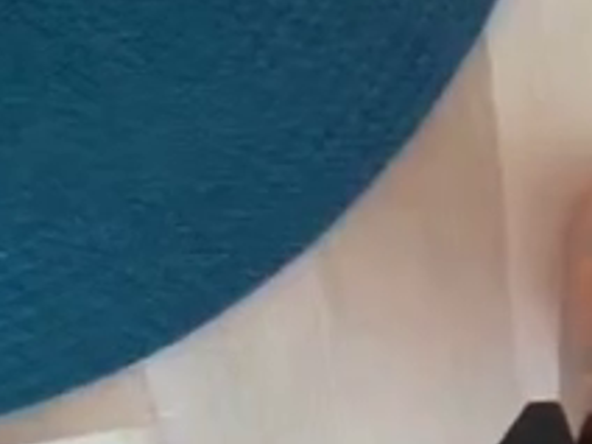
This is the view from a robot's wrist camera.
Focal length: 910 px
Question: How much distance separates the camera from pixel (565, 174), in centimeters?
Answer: Pixel (565, 174) sits about 23.6 cm away.

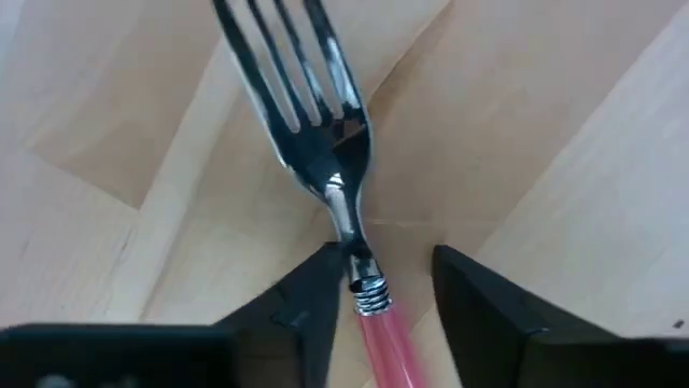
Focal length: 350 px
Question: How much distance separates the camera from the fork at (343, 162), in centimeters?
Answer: The fork at (343, 162) sits about 9.2 cm away.

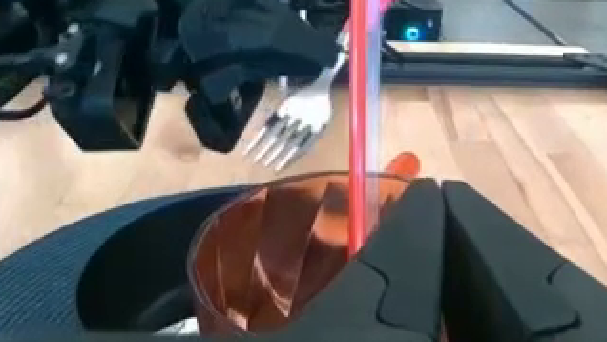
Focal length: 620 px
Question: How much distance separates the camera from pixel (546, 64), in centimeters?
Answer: Pixel (546, 64) sits about 77.3 cm away.

